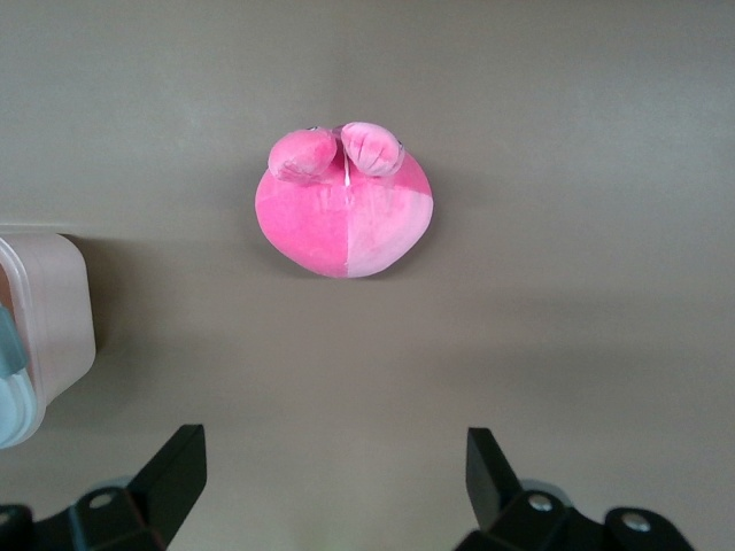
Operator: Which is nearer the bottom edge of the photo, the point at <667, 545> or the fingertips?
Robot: the point at <667, 545>
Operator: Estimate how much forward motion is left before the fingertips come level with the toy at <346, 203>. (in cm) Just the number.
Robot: 25.0
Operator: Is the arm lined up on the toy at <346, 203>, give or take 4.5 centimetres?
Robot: no
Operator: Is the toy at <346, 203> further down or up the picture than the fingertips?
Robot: up
